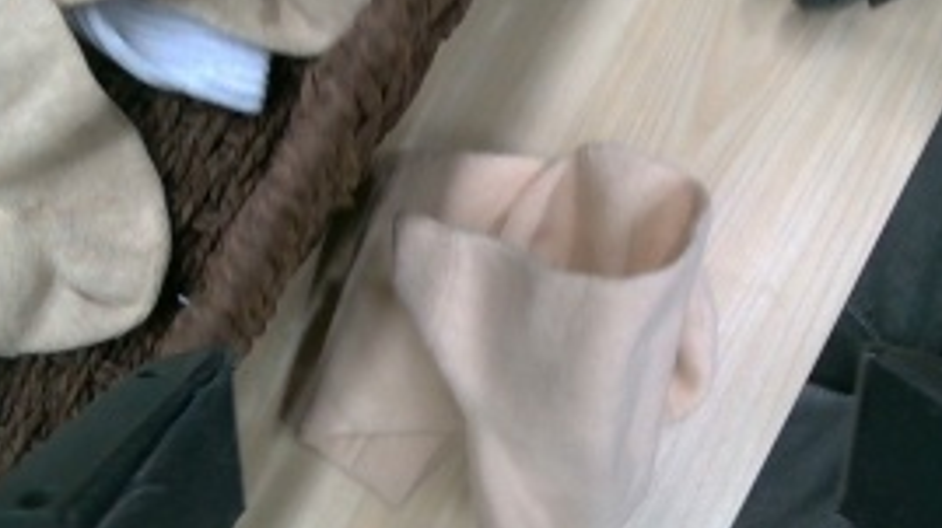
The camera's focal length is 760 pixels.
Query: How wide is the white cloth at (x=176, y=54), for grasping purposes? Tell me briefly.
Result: roughly 1.9 centimeters
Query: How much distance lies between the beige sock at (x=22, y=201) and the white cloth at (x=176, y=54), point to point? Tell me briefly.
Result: About 5.3 centimeters, straight-line.
